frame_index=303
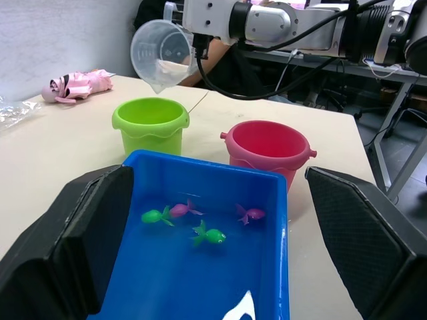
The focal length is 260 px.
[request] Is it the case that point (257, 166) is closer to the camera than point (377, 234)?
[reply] no
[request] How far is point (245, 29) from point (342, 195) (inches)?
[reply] 11.3
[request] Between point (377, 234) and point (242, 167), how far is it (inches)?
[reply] 10.0
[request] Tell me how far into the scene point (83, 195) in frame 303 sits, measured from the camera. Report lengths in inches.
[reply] 2.7
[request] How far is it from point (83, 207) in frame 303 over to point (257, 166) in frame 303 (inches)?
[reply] 10.7
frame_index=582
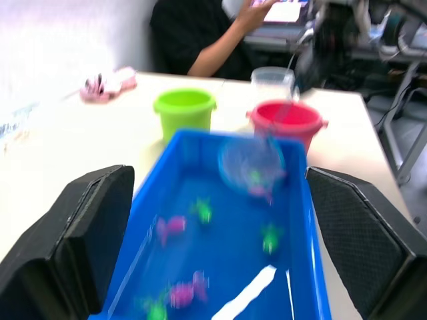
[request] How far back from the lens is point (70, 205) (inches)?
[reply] 2.5
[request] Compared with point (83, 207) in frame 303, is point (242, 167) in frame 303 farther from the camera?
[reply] yes
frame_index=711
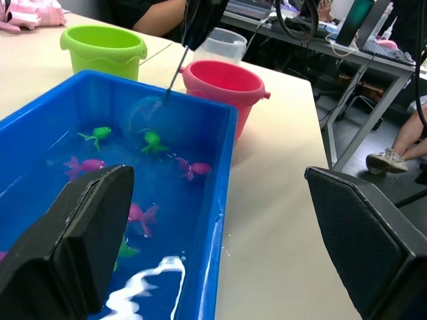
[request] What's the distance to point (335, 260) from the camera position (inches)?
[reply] 3.2
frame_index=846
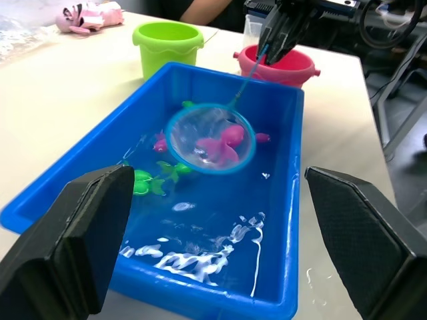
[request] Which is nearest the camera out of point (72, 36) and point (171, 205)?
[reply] point (171, 205)
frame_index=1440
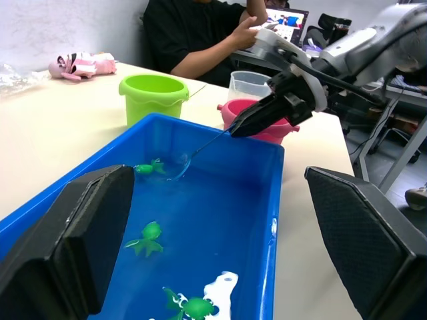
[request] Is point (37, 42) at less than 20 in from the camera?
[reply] no
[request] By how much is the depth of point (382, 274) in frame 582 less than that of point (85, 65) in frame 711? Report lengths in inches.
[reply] 12.3
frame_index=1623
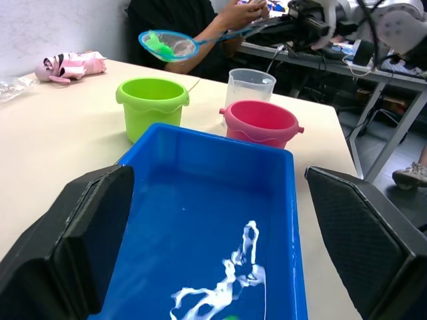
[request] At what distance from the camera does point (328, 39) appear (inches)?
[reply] 14.4
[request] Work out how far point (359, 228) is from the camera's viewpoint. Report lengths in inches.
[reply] 2.7
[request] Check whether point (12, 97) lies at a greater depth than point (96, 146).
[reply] yes
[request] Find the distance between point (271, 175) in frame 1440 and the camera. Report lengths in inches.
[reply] 12.8
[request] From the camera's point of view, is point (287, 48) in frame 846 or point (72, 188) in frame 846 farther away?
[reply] point (287, 48) in frame 846
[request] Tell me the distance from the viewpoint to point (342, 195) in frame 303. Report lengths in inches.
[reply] 3.0
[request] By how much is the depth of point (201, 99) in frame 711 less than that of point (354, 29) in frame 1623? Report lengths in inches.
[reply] 2.5
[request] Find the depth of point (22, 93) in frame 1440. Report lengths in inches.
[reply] 24.4
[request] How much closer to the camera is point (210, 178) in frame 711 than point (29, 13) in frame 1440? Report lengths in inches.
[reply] 14.2
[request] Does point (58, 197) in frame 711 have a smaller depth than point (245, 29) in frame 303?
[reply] yes
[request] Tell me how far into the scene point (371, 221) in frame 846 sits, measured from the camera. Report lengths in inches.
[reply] 2.5
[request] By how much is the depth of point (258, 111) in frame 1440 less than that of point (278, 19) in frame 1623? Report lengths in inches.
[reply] 2.8
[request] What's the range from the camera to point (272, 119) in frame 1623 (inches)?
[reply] 17.2
